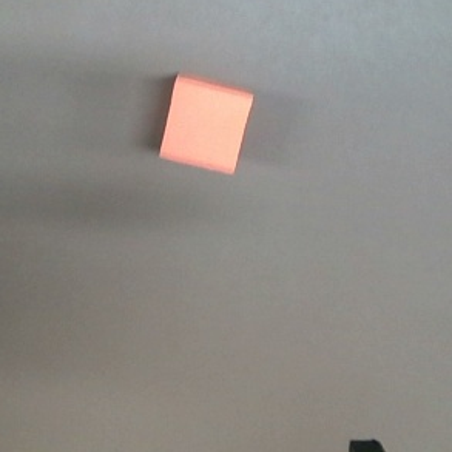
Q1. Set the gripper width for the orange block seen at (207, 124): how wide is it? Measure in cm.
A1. 6.3

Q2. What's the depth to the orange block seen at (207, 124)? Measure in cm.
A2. 46.8

